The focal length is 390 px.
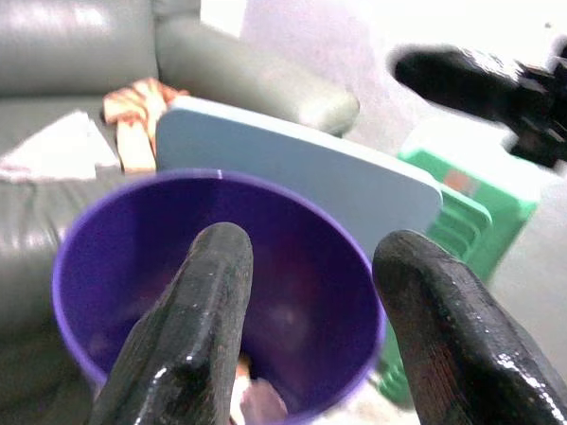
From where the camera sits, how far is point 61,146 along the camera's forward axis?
0.675 m

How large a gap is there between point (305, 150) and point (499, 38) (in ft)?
2.404

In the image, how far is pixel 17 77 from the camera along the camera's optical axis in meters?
0.801

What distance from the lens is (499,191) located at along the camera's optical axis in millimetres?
689

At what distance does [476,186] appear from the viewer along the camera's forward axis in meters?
0.706

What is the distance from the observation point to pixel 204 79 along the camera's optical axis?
90.7 cm

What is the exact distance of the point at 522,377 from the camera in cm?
5.4

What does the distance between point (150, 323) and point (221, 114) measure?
1.400ft

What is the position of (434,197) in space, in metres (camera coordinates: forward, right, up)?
(0.488, 0.193, 0.019)

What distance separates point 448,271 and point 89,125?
0.821 m

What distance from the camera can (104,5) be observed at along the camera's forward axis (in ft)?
2.884

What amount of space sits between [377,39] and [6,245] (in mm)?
1052

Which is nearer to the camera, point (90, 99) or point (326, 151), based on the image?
point (326, 151)

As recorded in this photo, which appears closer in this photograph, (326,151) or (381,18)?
(326,151)

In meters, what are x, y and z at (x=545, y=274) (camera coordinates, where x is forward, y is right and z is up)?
(0.932, 0.646, -0.152)

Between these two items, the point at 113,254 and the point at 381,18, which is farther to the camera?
the point at 381,18

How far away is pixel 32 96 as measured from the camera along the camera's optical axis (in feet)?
2.720
